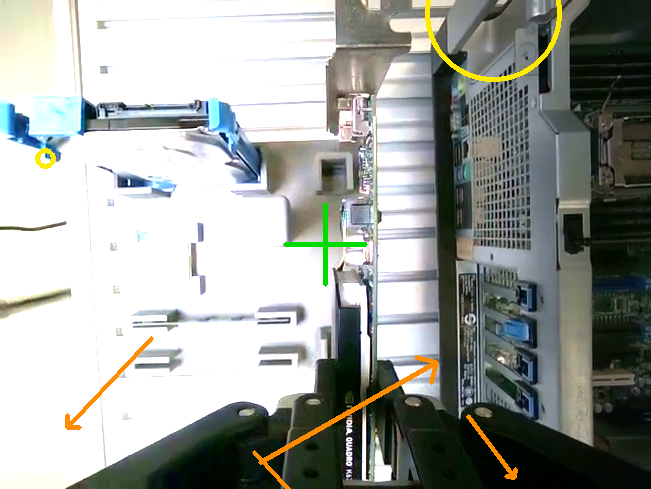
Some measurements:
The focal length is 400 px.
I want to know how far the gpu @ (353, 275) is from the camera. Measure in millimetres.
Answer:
159 mm
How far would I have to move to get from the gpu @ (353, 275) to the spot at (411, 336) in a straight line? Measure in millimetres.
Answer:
233 mm
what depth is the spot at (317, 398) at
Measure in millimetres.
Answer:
118 mm
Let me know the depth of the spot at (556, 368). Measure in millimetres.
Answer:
203 mm
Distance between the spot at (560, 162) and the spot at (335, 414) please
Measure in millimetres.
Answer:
167 mm
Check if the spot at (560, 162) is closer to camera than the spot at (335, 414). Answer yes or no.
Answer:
no
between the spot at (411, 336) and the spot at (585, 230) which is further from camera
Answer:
the spot at (411, 336)
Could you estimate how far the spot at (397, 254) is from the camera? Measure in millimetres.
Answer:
367 mm
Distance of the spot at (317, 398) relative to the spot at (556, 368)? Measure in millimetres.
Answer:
148 mm
